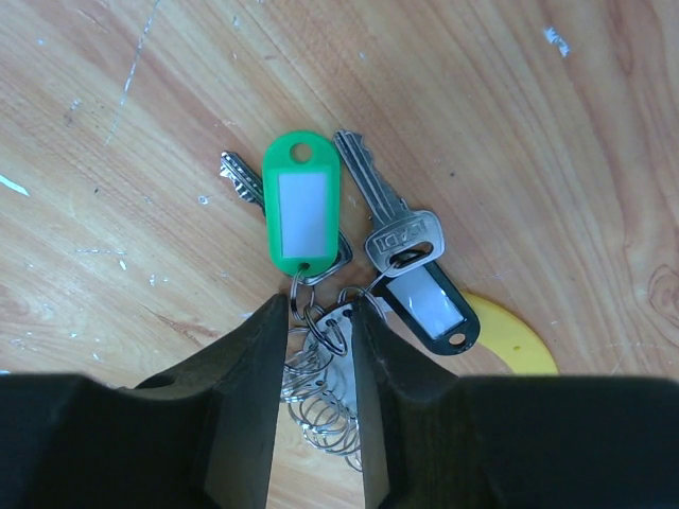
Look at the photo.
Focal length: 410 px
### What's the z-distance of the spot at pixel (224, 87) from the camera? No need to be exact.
0.10 m

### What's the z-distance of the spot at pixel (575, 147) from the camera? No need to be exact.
0.12 m

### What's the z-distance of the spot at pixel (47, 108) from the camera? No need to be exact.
0.11 m

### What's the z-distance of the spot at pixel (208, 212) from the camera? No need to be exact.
0.13 m

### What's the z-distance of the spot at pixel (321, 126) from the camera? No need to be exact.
0.11 m

